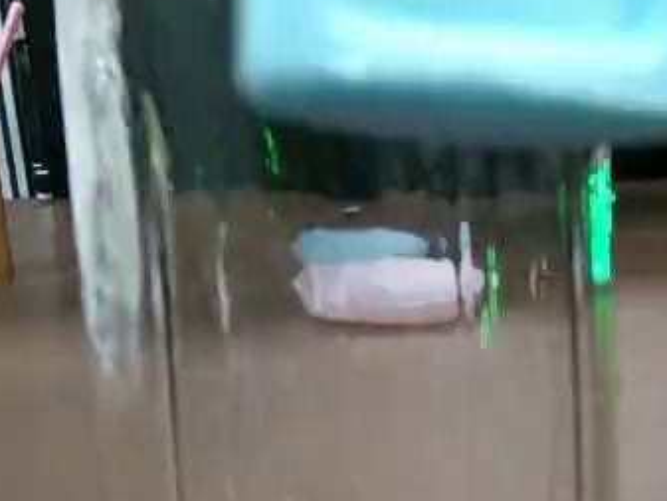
Of the two, the surface at (131, 105) and the jar located at (369, 436), the one nearest the camera is the surface at (131, 105).
The distance of the surface at (131, 105) from the jar located at (369, 436) is about 6.1 cm.
From the viewpoint of this photo, the surface at (161, 498) is 11.9 cm away.
